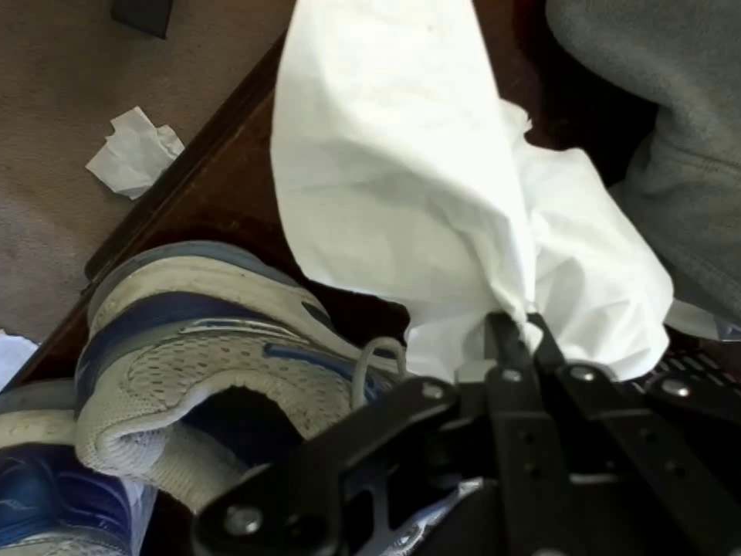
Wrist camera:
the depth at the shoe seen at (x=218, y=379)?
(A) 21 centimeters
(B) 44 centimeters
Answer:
(A) 21 centimeters
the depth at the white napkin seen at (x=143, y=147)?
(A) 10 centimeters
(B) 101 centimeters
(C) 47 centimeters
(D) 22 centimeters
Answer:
(B) 101 centimeters
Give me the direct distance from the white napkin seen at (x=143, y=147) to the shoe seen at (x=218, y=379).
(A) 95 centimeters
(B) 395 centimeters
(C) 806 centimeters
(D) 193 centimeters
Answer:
(A) 95 centimeters
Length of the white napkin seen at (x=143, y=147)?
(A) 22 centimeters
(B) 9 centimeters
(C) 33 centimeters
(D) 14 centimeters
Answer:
(D) 14 centimeters
